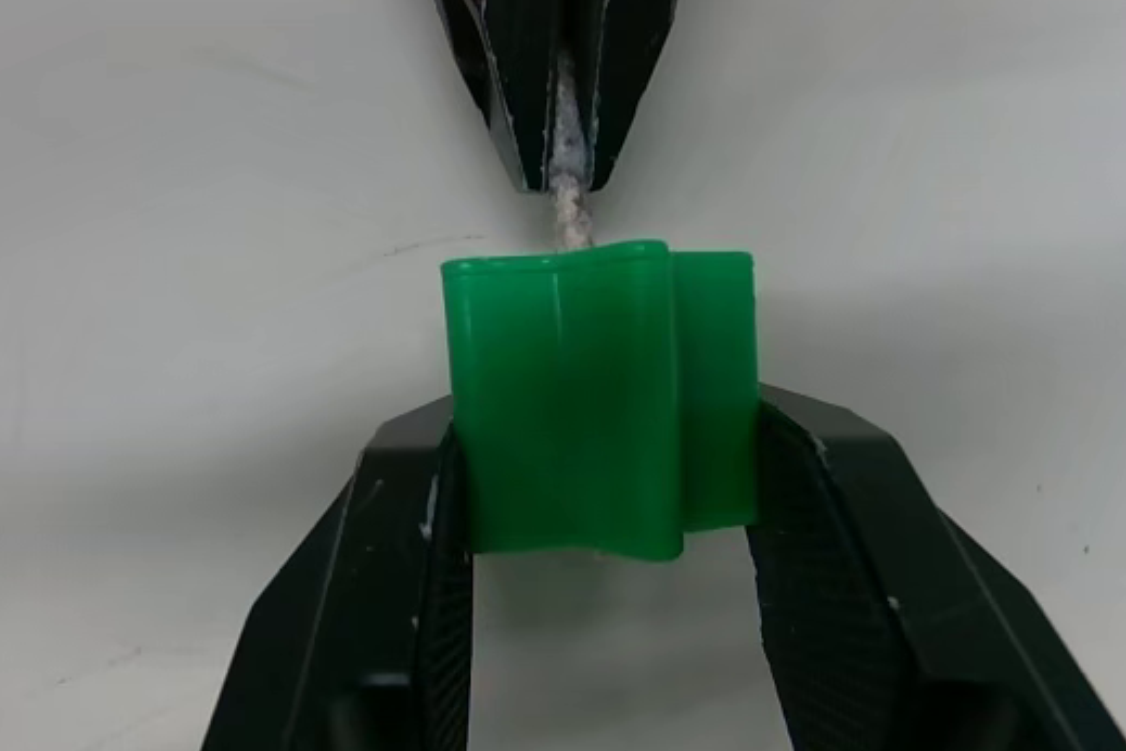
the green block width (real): 3.0 centimetres
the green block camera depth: 8.0 centimetres
